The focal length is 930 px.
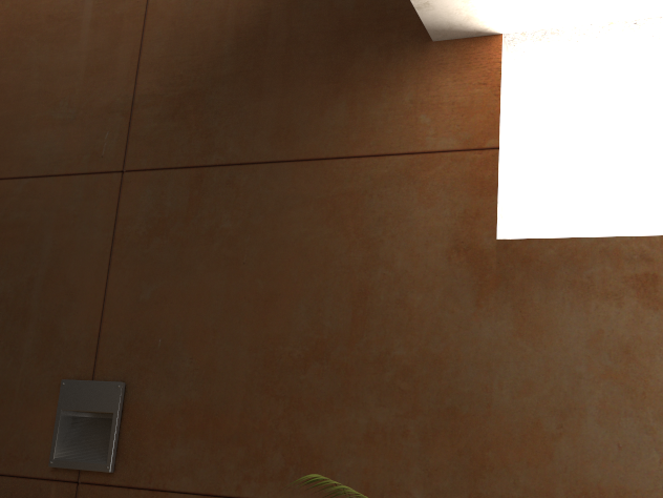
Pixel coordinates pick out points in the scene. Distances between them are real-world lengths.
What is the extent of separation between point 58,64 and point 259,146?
35.1 inches

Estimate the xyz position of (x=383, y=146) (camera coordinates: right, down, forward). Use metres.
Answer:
(0.15, -0.29, 2.67)

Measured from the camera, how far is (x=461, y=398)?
240cm

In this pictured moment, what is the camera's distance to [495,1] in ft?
8.08

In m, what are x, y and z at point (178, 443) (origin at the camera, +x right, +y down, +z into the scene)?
(-0.43, 0.55, 2.64)

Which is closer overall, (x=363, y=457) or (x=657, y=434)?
(x=657, y=434)

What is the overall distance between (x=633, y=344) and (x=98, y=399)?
1515mm

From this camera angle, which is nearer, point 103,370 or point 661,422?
point 661,422

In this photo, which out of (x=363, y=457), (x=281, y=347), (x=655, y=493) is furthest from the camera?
(x=281, y=347)

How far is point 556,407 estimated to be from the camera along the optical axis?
2.31 m

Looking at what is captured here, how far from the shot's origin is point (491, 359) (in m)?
2.40

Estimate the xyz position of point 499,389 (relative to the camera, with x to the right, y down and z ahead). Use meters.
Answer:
(0.42, 0.35, 2.37)

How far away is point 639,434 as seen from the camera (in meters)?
2.23

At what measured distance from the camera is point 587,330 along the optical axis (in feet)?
7.66

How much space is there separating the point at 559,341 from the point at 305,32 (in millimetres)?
1223

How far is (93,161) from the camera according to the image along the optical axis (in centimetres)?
303

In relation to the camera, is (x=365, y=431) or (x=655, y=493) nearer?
(x=655, y=493)

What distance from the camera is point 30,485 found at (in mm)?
2781

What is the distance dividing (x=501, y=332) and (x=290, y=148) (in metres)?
0.84

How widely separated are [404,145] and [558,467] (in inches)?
37.7

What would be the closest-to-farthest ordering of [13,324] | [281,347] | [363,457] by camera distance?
1. [363,457]
2. [281,347]
3. [13,324]

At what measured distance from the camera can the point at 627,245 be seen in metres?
2.35

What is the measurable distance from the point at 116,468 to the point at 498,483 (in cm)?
110
